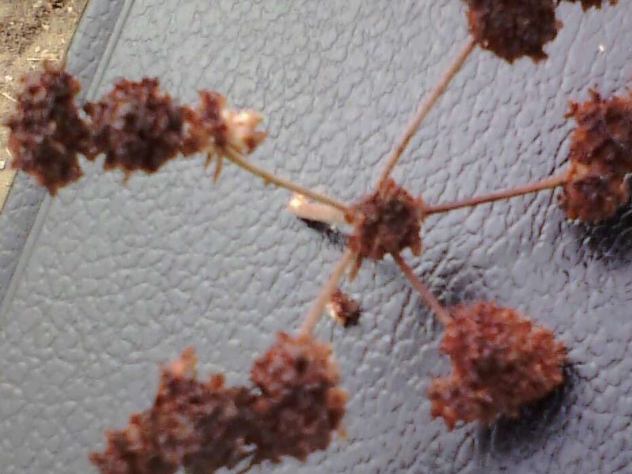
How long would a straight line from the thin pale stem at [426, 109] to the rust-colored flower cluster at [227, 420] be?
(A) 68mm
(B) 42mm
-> B
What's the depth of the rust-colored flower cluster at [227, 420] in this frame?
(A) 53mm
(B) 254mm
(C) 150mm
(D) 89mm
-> C
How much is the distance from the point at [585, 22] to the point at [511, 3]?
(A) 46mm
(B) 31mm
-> A
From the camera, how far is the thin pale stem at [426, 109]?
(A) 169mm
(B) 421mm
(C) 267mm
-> A
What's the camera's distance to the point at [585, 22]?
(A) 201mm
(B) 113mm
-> A
